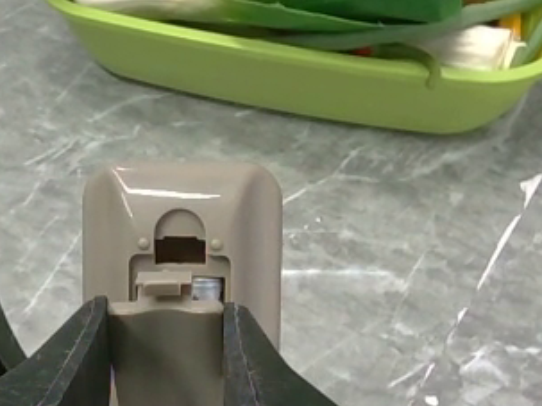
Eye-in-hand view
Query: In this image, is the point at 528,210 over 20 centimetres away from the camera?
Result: Yep.
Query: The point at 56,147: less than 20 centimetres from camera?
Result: Nope.
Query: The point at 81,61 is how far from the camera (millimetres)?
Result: About 526 millimetres.
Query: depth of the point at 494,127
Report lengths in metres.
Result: It's about 0.494 metres away.
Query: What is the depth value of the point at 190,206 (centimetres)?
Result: Close to 16.7 centimetres.
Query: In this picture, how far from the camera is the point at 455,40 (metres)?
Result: Approximately 0.424 metres.
